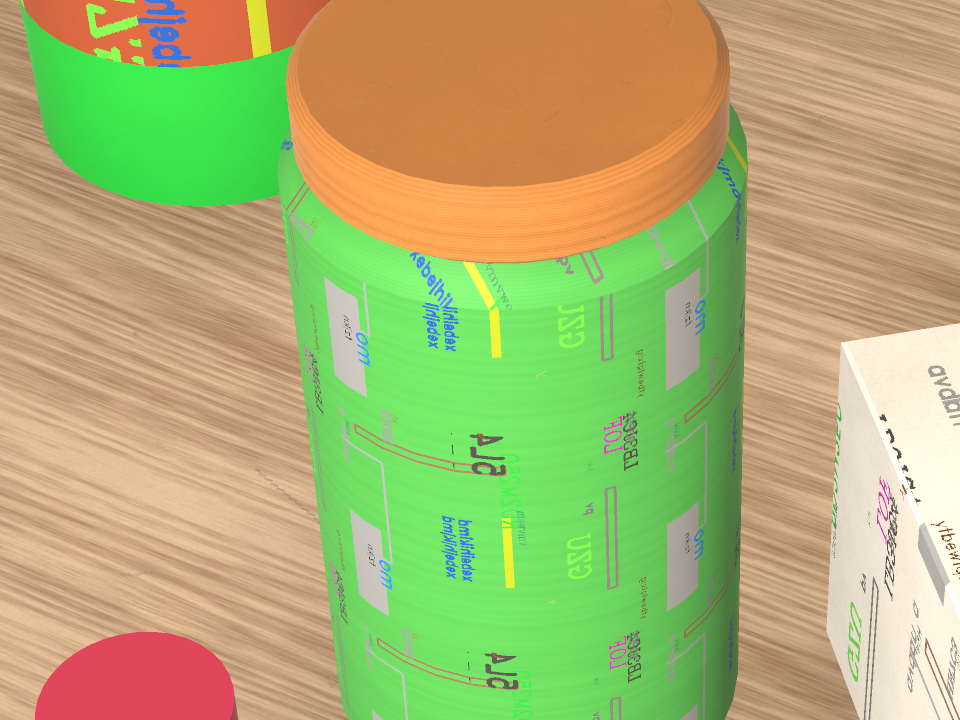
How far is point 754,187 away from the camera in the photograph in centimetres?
65.7

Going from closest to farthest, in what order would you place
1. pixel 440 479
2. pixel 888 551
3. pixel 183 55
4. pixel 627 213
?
pixel 627 213 → pixel 440 479 → pixel 888 551 → pixel 183 55

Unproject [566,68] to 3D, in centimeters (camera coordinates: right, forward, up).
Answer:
(1.4, 44.4, 4.6)

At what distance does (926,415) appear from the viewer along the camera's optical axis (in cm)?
48.6

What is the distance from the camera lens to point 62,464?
23.57 inches

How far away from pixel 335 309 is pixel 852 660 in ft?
0.46

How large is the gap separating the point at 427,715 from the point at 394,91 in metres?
0.12

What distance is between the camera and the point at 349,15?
18.01 inches

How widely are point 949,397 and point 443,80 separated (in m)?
0.11

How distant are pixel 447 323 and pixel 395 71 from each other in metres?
0.04

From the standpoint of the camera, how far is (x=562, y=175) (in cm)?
42.4

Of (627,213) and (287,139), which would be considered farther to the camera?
(287,139)

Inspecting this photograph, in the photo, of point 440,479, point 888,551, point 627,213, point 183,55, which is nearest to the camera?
point 627,213

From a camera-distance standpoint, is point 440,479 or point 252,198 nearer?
point 440,479

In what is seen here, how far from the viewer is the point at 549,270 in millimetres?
433

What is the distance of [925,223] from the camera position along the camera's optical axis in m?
0.64

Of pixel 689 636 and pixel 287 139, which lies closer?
pixel 287 139

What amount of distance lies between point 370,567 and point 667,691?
0.195 feet

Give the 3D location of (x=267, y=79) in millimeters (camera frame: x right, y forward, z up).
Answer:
(-48, 641, 63)

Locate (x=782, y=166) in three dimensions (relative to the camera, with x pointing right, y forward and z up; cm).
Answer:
(7.1, 66.2, 4.5)

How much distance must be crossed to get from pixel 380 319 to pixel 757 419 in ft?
0.57

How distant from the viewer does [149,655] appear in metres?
0.43

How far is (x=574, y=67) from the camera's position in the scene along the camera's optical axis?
17.49 inches
